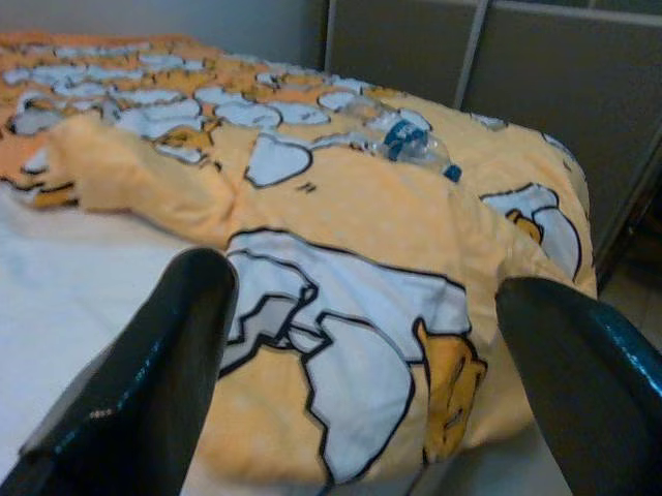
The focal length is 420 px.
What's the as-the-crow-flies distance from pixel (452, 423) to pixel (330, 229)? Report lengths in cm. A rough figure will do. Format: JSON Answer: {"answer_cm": 22}
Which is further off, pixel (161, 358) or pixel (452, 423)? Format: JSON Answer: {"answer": "pixel (452, 423)"}
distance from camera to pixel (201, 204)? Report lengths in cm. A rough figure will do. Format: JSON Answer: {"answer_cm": 41}
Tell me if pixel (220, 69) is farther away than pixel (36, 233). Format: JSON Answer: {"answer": true}
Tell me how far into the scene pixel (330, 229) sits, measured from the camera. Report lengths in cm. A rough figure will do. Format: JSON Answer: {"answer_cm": 41}
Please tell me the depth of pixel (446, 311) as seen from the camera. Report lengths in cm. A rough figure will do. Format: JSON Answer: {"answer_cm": 38}
